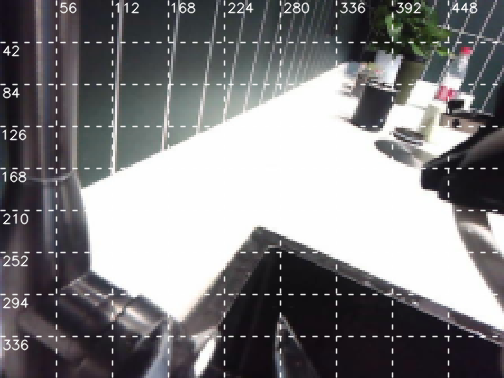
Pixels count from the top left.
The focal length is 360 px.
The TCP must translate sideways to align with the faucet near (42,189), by 78 mm left.
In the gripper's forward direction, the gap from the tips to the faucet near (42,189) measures 61 mm.
